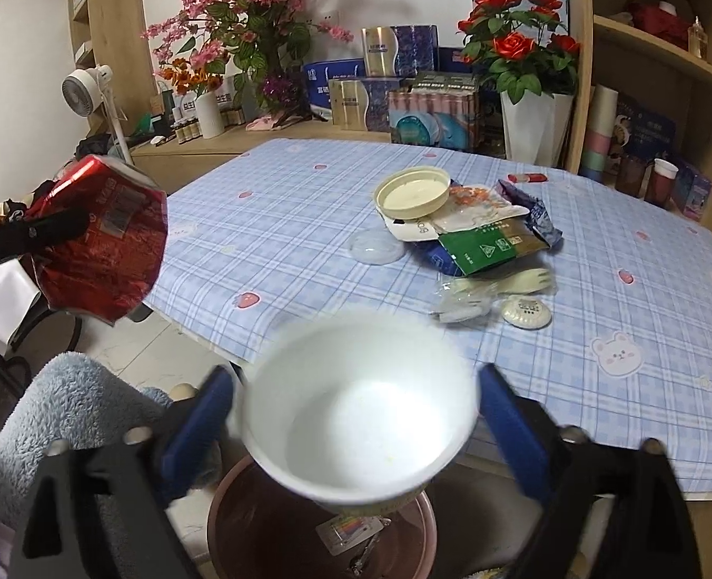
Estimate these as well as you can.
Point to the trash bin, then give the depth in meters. 321,539, 0.456 metres
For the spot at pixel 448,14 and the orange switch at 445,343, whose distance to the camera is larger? I can't tell, because I don't see any orange switch.
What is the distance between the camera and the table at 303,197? 0.515 metres.
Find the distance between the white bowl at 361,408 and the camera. 0.125 metres.
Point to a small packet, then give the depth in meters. 350,529, 0.471 metres
